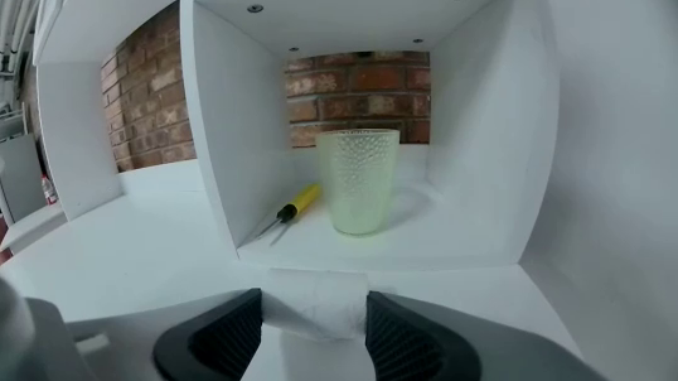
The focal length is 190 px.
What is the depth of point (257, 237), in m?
0.202
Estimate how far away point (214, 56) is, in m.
0.132
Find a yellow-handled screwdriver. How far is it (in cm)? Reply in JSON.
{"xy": [310, 192], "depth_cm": 27.9}
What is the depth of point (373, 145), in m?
0.149
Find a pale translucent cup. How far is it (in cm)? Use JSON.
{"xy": [358, 159], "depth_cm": 15.5}
